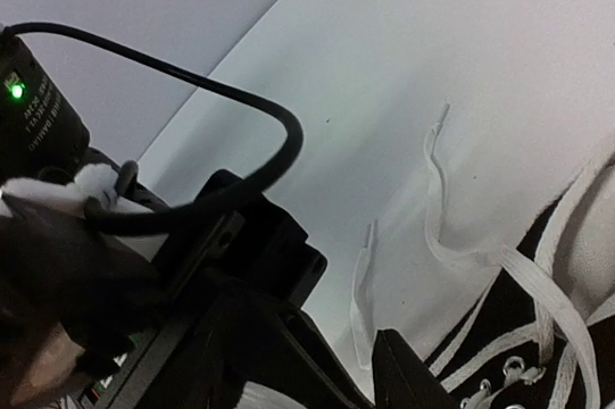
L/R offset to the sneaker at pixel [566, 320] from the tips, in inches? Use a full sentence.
The lateral offset of the sneaker at pixel [566, 320] from the gripper fingertips is 3.4 inches to the right.
